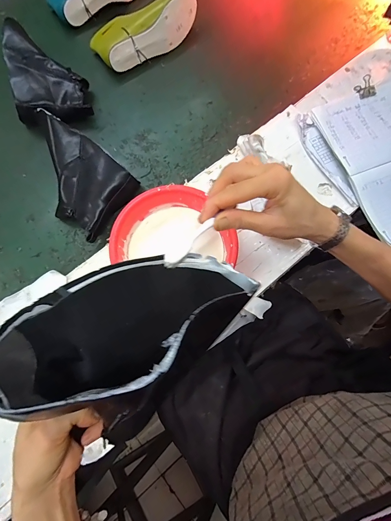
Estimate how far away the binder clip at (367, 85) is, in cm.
53.6
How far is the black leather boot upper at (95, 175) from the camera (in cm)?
51.3
